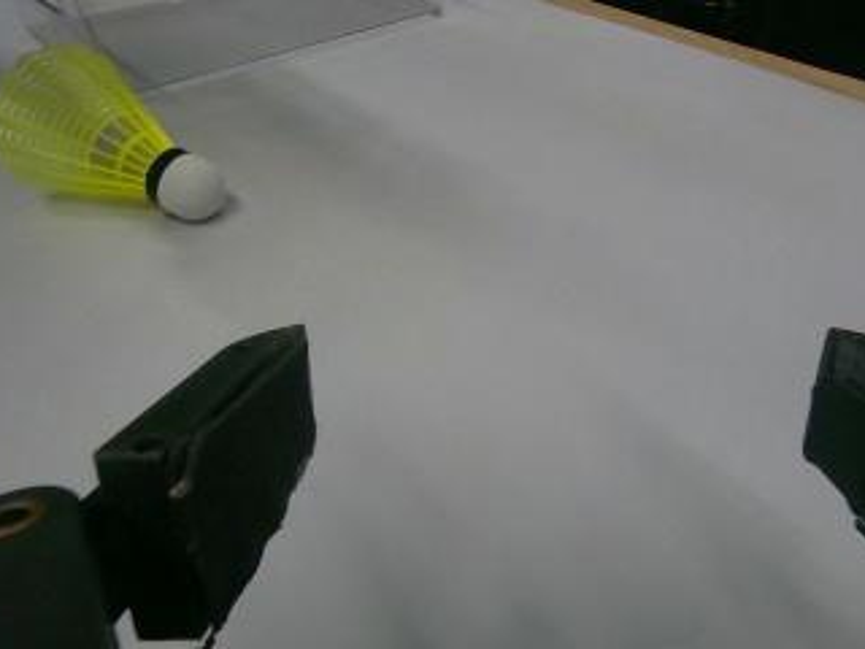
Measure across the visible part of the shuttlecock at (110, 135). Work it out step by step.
Physical size ≈ 5.0 cm
Edge pixels: (96, 194), (124, 81)
Size in the image = √((124 − 96)² + (194 − 81)²) = 116 px
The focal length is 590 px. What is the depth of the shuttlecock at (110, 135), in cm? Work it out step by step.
Depth = focal length × physical size / size in the image = 590 × 5.0 / 116 = 25.4 cm
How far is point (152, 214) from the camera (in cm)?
25.5
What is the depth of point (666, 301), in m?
0.22
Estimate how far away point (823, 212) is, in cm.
27.1
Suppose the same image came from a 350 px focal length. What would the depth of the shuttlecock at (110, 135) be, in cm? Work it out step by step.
Depth = focal length × physical size / size in the image = 350 × 5.0 / 116 = 15.1 cm
